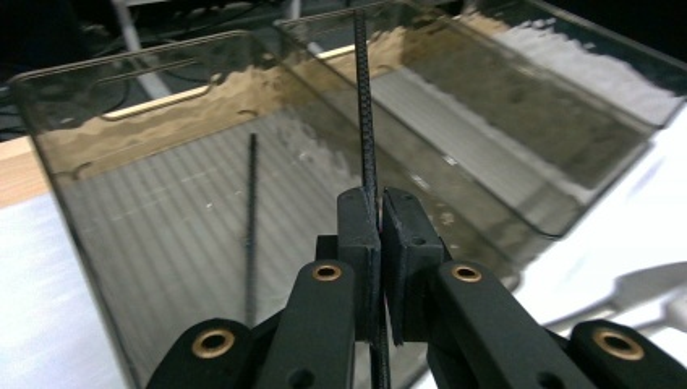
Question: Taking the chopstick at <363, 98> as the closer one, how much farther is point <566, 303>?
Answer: Approx. 10.1 centimetres

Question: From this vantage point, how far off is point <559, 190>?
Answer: Approx. 31.6 centimetres

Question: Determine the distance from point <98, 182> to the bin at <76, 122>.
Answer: Approx. 4.4 centimetres

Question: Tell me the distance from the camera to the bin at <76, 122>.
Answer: Approx. 23.5 centimetres

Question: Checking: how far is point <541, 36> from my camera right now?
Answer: Approx. 43.0 centimetres

